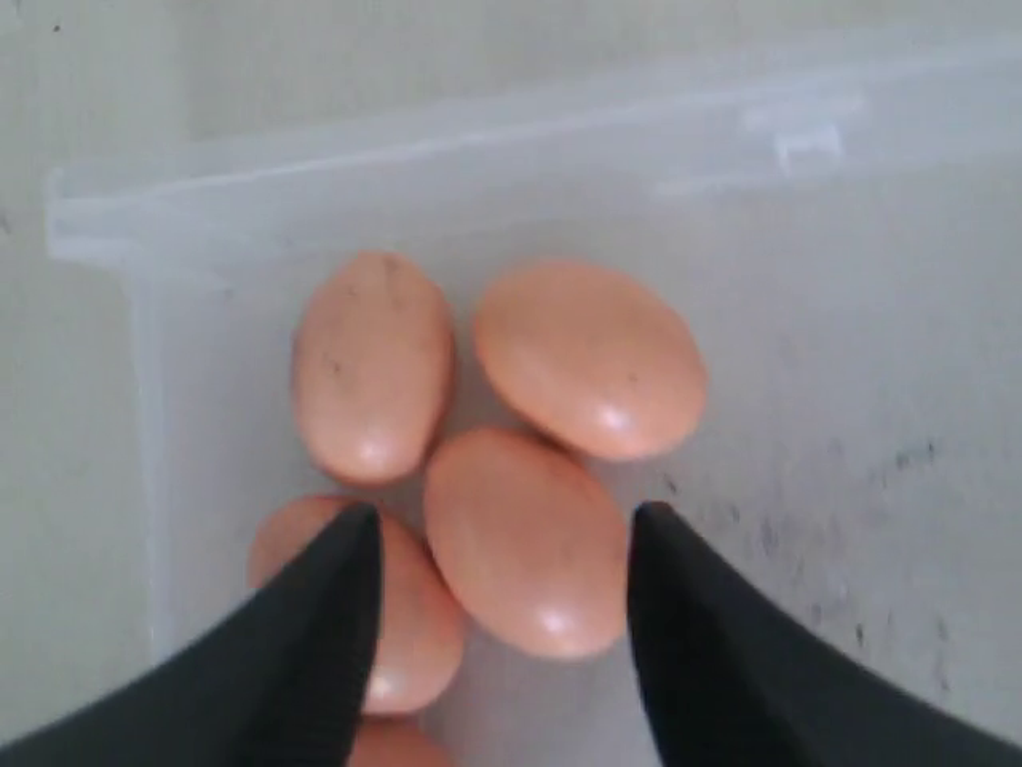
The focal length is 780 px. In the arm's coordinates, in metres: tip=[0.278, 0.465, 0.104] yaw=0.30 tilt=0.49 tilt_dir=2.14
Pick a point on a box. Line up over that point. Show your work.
Box: at (481, 162)
Where the gripper would land: (535, 521)
Error right in the image ~ -0.019 m
Error up in the image ~ 0.095 m
Image right, in the arm's axes = (cos(yaw), sin(yaw)) = (cos(0.30), sin(0.30)) = (0.955, 0.296)
Image up, in the arm's axes = (-sin(yaw), cos(yaw)) = (-0.296, 0.955)
Move = error right * image right + error up * image up = -0.019 * (0.955, 0.296) + 0.095 * (-0.296, 0.955) = (-0.046, 0.085) m
New position = tip + move = (0.278, 0.465) + (-0.046, 0.085) = (0.232, 0.550) m
Length of the move = sqrt((-0.046)**2 + 0.085**2) = 0.097 m
Lined up already (within 0.02 m)? 0.097 >= 0.02, so no
